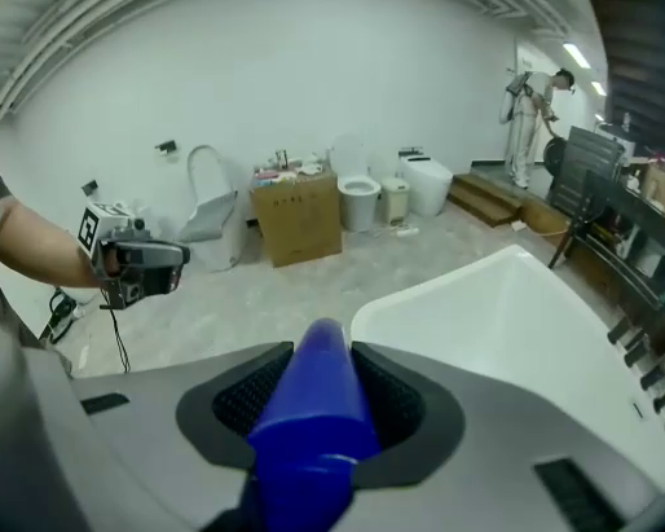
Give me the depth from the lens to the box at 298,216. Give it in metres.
1.25
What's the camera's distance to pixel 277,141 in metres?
1.52
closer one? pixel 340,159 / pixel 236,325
pixel 236,325
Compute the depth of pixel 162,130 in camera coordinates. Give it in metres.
1.12
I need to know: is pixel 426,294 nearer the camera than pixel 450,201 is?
yes
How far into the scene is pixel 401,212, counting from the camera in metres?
1.69
